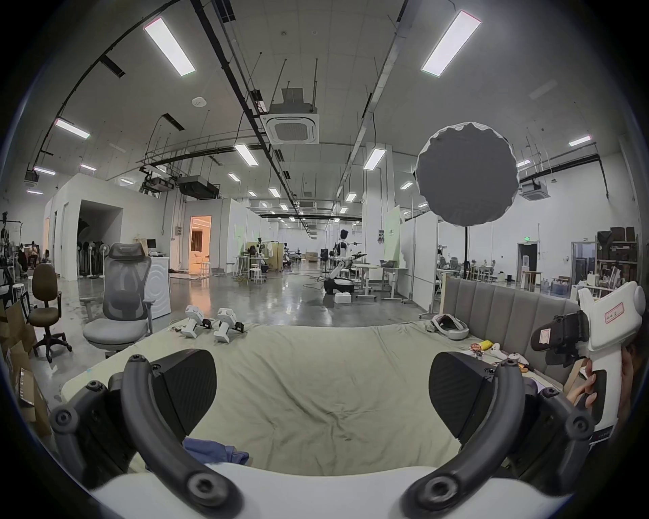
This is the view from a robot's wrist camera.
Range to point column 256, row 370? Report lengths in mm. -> 682 mm
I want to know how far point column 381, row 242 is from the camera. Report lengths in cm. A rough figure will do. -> 631 cm
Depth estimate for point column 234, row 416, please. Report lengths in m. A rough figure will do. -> 0.41 m
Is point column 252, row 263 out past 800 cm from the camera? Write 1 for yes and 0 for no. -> 0
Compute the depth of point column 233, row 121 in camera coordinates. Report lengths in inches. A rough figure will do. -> 179 in
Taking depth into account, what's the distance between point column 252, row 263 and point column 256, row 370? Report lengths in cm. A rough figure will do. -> 625 cm
